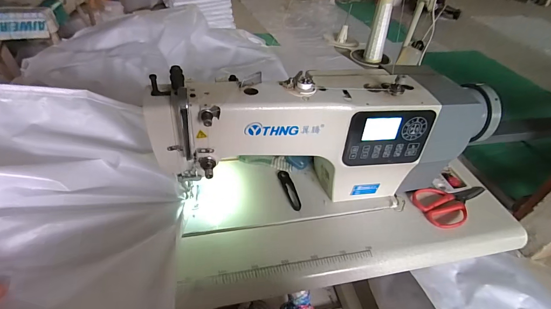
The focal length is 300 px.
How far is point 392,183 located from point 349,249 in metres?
0.173

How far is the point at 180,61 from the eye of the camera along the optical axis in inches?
42.19

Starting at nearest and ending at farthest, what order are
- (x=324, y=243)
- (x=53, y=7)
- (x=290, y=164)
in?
(x=324, y=243)
(x=290, y=164)
(x=53, y=7)

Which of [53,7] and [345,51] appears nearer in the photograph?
[345,51]

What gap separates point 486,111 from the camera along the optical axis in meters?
0.556

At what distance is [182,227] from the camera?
520mm

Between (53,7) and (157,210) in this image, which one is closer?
(157,210)

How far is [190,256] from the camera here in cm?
48.3

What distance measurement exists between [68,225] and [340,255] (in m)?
0.447

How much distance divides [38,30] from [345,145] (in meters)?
1.960

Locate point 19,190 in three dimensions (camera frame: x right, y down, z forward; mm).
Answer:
(-407, 58, 478)

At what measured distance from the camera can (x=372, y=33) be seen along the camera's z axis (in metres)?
0.857

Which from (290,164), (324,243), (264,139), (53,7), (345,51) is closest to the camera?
(264,139)

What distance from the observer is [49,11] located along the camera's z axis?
1.683 meters

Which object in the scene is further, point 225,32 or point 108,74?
point 225,32

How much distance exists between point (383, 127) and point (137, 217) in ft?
1.446

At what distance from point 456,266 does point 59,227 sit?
880 millimetres

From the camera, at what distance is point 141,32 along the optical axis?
114.2 centimetres

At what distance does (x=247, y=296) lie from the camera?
0.467 m

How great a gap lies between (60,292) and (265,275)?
279 mm

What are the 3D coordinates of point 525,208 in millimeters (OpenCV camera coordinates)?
(1196, 256, 1437)

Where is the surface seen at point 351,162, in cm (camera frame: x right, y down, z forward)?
(13.1, 1.3, 51.5)

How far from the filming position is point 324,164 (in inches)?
23.13
